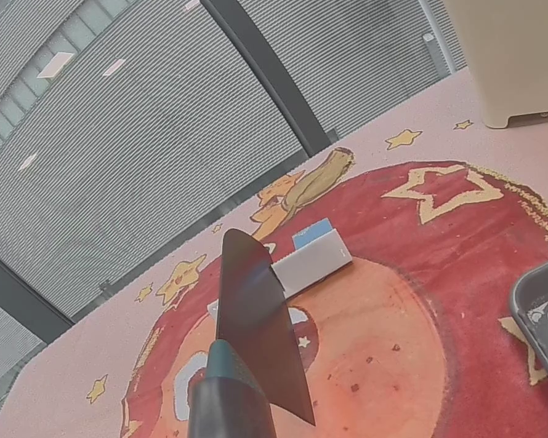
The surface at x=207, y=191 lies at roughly 1.246 meters from the camera.
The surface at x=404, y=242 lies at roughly 0.216 meters from the camera.
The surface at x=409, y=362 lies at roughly 0.143 meters from the camera.
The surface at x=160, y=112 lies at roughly 1.099 meters from the camera.
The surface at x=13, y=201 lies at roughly 1.116 meters from the camera.
